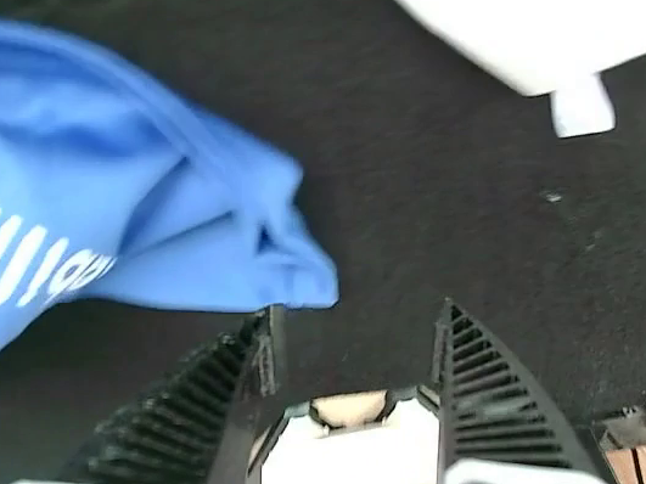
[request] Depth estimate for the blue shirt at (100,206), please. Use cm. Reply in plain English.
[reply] The blue shirt at (100,206) appears at a camera distance of 17.5cm.
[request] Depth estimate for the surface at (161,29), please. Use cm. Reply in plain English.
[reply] The surface at (161,29) appears at a camera distance of 17.9cm.
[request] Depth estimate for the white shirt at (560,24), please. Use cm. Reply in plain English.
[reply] The white shirt at (560,24) appears at a camera distance of 16.6cm.
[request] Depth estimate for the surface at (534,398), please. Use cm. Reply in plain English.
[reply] The surface at (534,398) appears at a camera distance of 9.7cm.
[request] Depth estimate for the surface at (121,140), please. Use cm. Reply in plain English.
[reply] The surface at (121,140) appears at a camera distance of 17.6cm.
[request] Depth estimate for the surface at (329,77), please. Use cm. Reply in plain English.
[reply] The surface at (329,77) appears at a camera distance of 19.1cm.
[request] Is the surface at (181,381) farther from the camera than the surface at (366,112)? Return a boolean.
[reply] False
